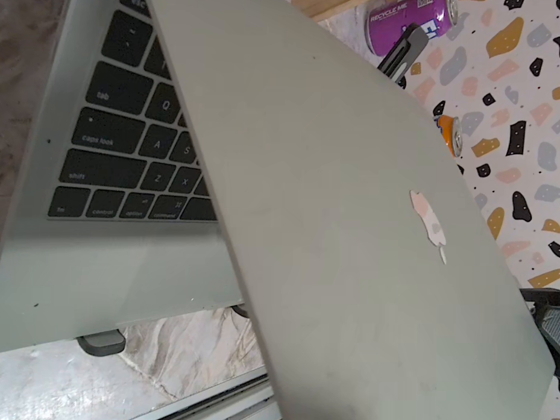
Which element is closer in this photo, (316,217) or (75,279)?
(316,217)

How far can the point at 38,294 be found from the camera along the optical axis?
206 mm

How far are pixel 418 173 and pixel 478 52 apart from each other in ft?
1.993

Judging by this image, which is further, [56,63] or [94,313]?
[94,313]

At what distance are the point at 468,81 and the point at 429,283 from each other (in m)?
0.678

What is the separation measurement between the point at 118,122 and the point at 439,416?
165mm

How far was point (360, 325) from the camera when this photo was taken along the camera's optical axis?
12.8 centimetres

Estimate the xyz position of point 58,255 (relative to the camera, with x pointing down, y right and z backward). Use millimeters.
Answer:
(22, -116, -199)

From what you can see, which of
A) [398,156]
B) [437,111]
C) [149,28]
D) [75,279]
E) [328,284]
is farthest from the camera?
[437,111]

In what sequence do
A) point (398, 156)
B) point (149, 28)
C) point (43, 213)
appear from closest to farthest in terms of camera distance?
1. point (149, 28)
2. point (43, 213)
3. point (398, 156)

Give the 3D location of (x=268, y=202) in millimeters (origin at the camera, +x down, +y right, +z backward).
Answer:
(-1, -4, -119)

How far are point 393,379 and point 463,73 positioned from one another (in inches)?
29.72

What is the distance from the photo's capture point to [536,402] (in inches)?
9.22

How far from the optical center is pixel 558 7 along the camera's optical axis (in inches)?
27.96

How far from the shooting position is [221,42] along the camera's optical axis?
0.139 m

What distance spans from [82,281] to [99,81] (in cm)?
11.6

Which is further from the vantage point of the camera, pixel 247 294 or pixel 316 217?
pixel 316 217

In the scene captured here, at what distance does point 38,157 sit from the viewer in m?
0.160

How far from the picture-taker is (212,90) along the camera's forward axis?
0.123m

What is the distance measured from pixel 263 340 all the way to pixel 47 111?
0.121 metres

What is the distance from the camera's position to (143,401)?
0.957 feet

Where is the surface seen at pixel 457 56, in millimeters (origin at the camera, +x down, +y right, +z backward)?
(-246, 305, -783)

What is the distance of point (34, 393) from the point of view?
0.227m
